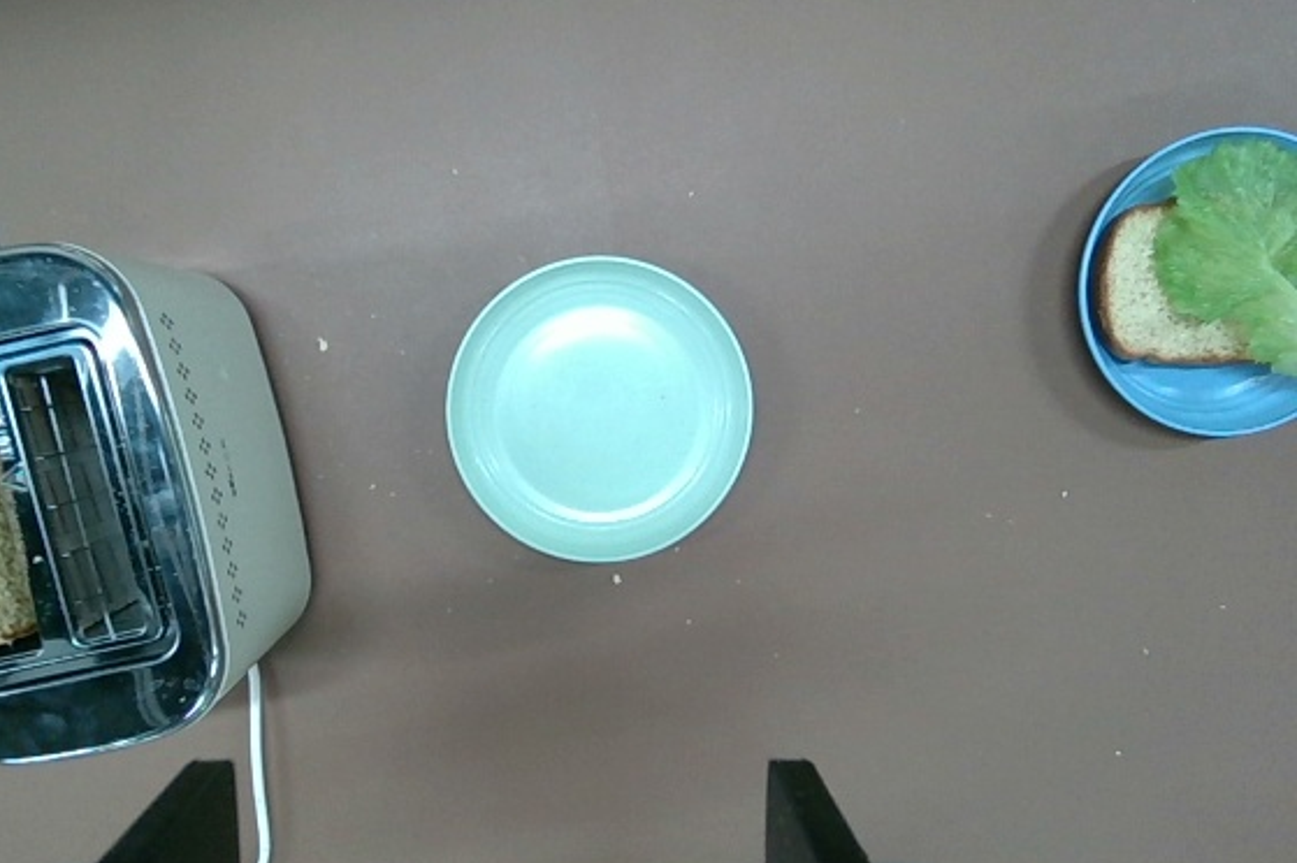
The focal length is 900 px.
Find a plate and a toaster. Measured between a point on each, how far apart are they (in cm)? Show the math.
Plate: at (597, 393), depth ≈ 60.0 cm
Toaster: at (114, 381), depth ≈ 42.1 cm
Offset across the image ≈ 23.4 cm
Depth offset = 60.0 - 42.1 = 17.9 cm
Total distance = √(offset across the image² + depth offset²) = √(23.4² + 17.9²) = 29.5 cm
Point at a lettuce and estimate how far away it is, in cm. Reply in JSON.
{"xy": [1228, 237], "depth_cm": 55.6}
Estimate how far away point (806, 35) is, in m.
0.586
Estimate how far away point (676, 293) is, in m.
0.583
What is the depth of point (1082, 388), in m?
0.609
